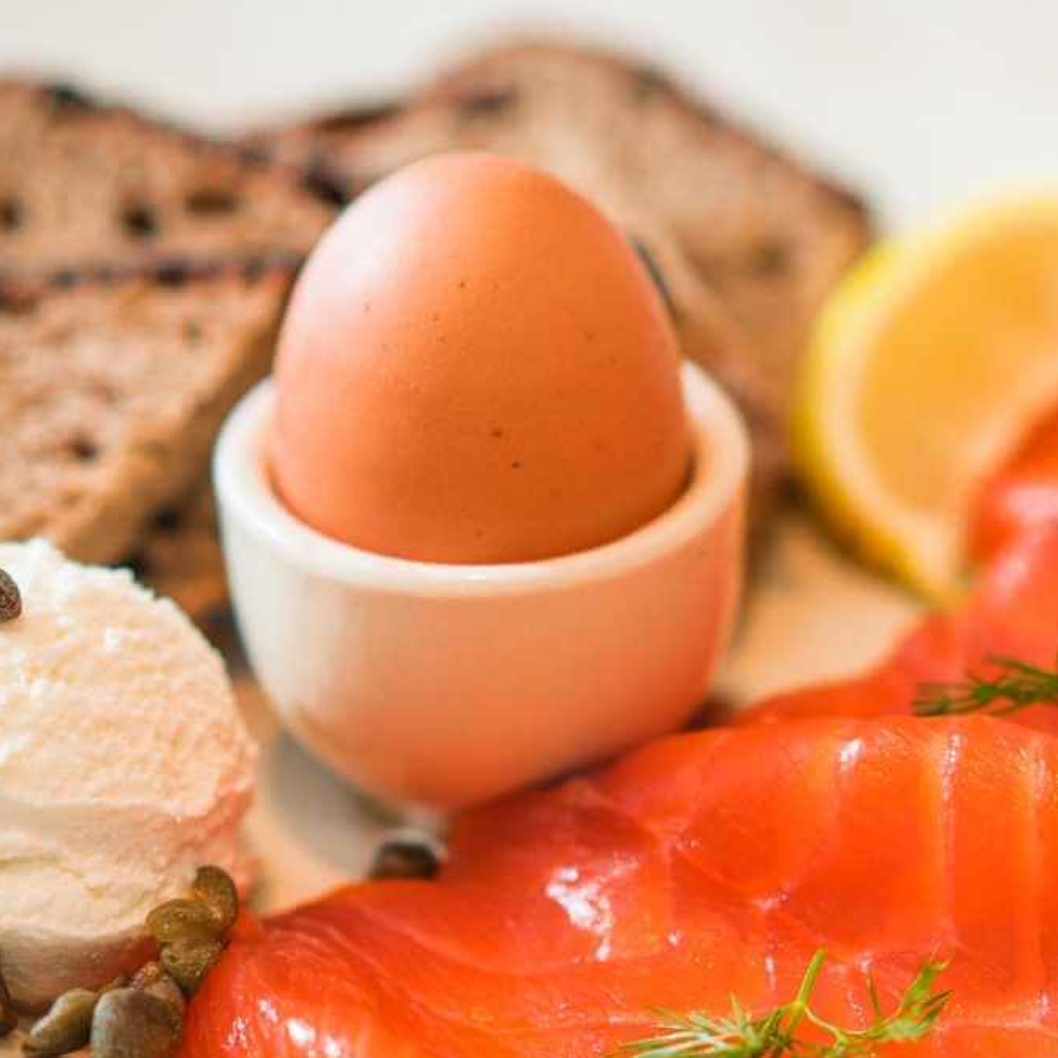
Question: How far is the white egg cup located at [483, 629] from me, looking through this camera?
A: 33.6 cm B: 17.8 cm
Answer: A

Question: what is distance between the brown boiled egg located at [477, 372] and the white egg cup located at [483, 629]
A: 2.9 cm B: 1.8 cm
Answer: A

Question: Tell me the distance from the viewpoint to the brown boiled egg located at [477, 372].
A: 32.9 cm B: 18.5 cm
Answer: A

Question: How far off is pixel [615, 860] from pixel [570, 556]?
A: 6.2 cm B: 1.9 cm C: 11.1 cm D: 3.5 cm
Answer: D

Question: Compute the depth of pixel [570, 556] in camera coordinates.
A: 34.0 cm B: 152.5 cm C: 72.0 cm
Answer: A

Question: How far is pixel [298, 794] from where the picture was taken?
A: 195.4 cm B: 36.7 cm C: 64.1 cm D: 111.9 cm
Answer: B

